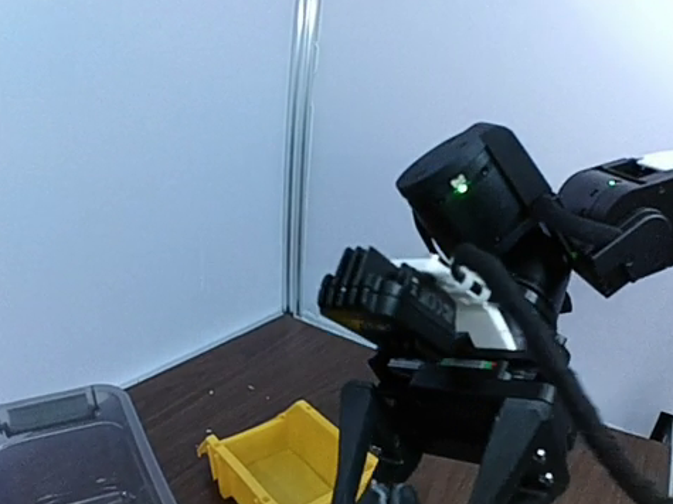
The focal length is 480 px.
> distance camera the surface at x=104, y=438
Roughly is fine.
Maybe 42 centimeters.
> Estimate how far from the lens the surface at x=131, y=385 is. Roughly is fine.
That's 66 centimeters.
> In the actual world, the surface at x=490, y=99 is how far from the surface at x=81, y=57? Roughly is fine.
The distance is about 56 centimeters.
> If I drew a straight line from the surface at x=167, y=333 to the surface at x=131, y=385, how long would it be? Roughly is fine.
Approximately 11 centimeters.
